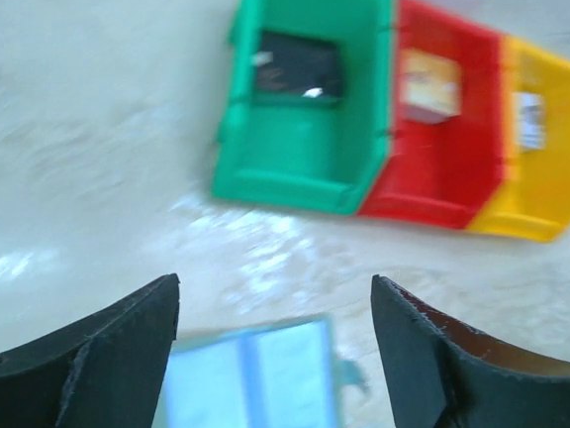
- Need to know if pixel (229, 147) is further from the camera than pixel (483, 301).
- Nope
- Is pixel (240, 133) nearer to the camera than pixel (110, 181), or the other way round?
- Pixel (240, 133)
- Is it more than 10 cm from the camera to pixel (66, 126)?
- Yep
